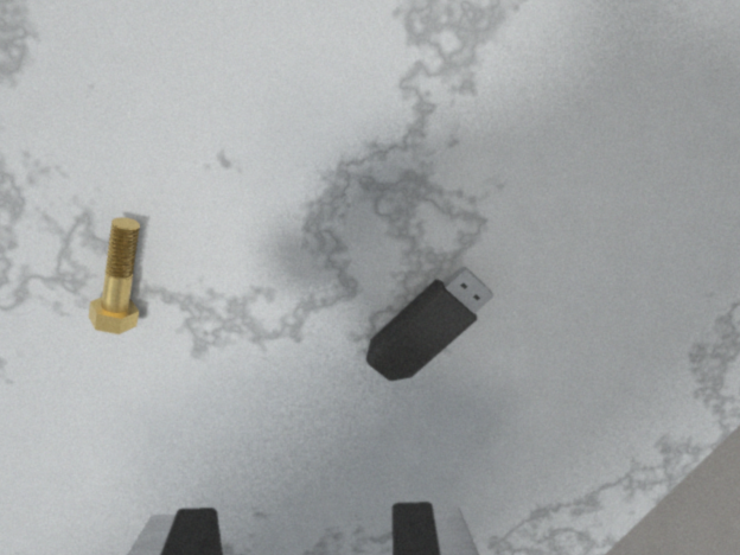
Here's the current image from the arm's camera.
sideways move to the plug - Right by 1.2 inches.
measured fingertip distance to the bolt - 4.5 inches.
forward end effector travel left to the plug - 4.2 inches.
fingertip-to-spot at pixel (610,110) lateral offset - Right by 3.2 inches.
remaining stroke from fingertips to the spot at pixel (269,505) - 4.7 inches.
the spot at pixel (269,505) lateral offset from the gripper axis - Left by 1.0 inches.
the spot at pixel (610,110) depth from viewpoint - 7.4 inches.
